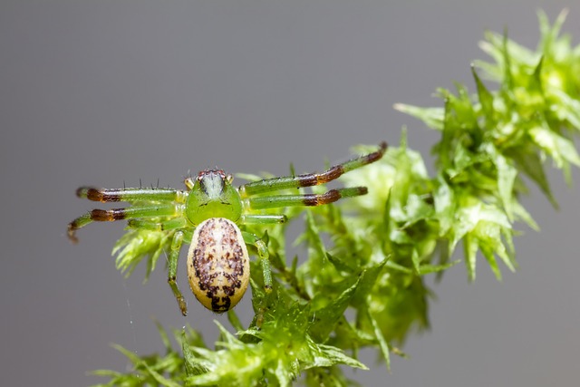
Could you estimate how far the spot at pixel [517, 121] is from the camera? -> Its depth is about 47 millimeters.
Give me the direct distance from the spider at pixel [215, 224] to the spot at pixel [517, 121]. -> Roughly 16 millimeters in a straight line.
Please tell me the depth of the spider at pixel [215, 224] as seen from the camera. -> The depth is 39 millimeters.
